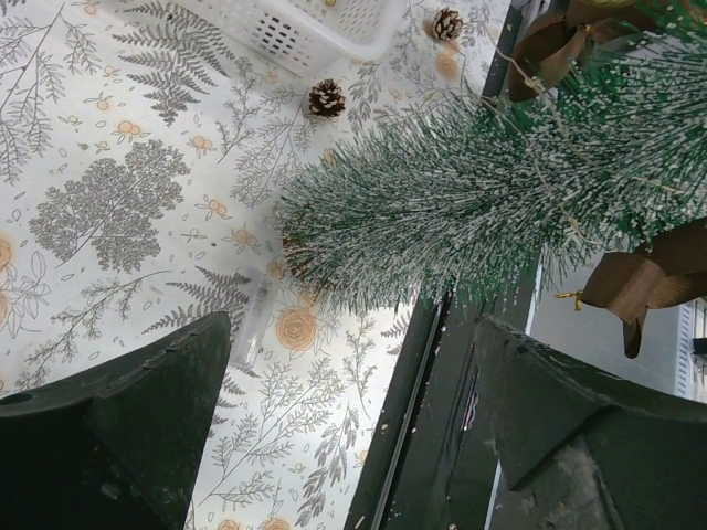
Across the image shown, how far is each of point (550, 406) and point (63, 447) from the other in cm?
9.0

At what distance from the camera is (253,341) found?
1.242 ft

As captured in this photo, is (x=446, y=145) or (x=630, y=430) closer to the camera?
(x=630, y=430)

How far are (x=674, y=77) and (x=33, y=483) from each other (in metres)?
0.175

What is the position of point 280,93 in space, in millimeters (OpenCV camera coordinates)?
(-77, -181, 441)

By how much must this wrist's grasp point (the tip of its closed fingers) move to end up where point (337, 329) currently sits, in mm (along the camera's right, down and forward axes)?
(-15, 40, 271)

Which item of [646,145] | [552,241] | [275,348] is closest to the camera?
[646,145]

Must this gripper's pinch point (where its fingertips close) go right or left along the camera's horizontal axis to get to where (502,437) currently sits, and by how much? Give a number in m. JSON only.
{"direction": "right", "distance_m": 0.044}

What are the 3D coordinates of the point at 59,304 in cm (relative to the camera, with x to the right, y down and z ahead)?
(-22.0, 2.6, 31.6)

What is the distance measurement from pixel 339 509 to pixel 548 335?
342 mm

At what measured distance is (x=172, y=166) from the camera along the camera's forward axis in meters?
0.375

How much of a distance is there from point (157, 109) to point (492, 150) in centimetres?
31.4

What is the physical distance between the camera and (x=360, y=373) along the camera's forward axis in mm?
423

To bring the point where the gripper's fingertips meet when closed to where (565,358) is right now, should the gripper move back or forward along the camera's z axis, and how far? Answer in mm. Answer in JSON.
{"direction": "back", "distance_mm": 46}

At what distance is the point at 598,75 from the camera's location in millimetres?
150

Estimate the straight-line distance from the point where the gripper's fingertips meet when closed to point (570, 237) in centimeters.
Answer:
9.5

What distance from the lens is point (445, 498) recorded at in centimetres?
43.8

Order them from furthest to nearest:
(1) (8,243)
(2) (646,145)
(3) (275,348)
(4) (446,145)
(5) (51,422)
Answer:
(3) (275,348)
(1) (8,243)
(4) (446,145)
(2) (646,145)
(5) (51,422)

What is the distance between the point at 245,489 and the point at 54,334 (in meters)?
0.191

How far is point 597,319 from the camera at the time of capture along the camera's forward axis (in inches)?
24.06

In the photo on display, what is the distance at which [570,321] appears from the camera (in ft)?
1.915

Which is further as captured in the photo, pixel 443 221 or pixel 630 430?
pixel 443 221

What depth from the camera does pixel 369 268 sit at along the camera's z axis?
27.8 centimetres

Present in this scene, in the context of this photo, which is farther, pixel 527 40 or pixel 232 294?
pixel 232 294

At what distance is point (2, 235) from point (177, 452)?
0.300 metres

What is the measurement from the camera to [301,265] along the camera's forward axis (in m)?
0.388

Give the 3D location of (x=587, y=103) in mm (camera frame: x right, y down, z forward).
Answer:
(82, -58, 150)
